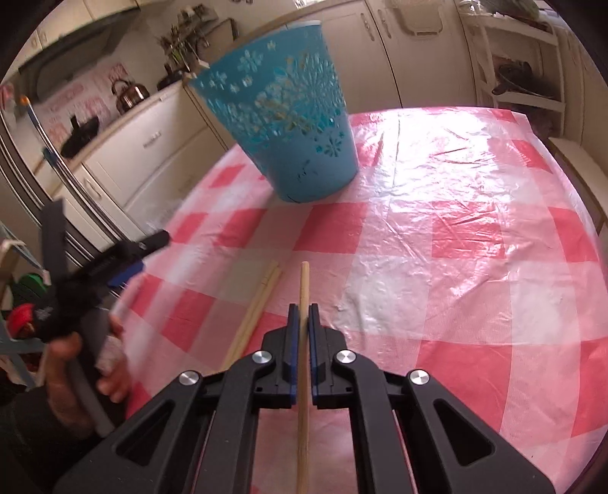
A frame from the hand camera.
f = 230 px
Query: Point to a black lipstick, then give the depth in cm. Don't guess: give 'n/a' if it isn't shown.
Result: n/a
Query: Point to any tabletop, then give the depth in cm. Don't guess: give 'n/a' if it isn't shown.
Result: (456,266), 12.3 cm
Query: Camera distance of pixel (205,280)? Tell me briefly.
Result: About 21.2 cm from the camera.
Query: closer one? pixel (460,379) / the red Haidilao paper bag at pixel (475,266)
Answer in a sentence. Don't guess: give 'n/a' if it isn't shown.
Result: n/a
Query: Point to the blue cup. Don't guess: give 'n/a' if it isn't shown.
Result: (289,133)
